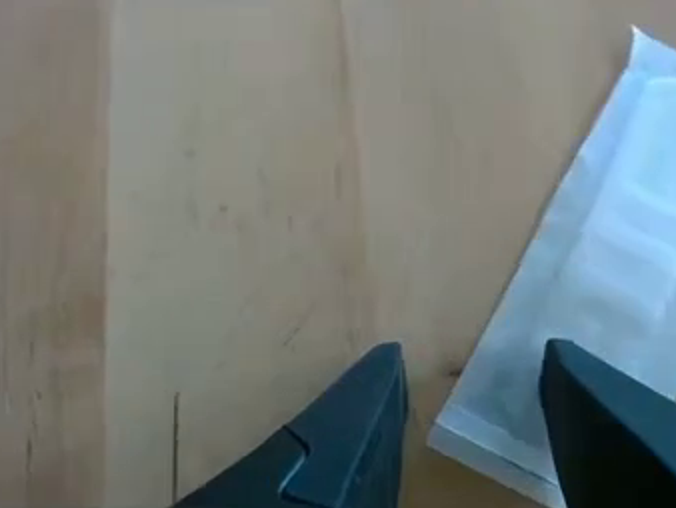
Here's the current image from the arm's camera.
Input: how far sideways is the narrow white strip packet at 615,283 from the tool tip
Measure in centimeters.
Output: right: 1.7 cm
